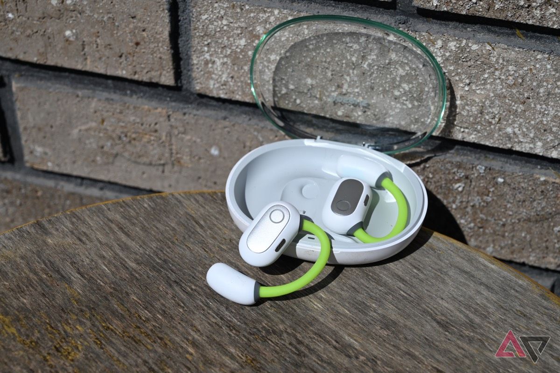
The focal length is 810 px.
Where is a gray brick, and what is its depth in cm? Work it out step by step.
Position in the image: (129, 139)
Edge pixels: (19, 123), (279, 139)
Apparent size = sqrt((279 - 19)**2 + (139 - 123)**2) = 260 px
Real size ~ 13.8 cm
Distance = focal length * real size / apparent size = 810 * 13.8 / 260 = 43.0 cm
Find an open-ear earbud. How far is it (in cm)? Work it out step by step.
Position in the image: (266, 252)
Edge pixels: (220, 294), (308, 220)
Apparent size = sqrt((308 - 220)**2 + (294 - 220)**2) = 115 px
Real size ~ 4.6 cm
Distance = focal length * real size / apparent size = 810 * 4.6 / 115 = 32.4 cm
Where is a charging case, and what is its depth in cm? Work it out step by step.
Position in the image: (338, 121)
Edge pixels: (310, 259), (361, 19)
Apparent size = sqrt((361 - 310)**2 + (259 - 19)**2) = 245 px
Real size ~ 11.1 cm
Distance = focal length * real size / apparent size = 810 * 11.1 / 245 = 36.7 cm
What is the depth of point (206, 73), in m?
0.398
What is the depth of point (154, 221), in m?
0.351
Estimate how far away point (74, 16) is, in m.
0.392
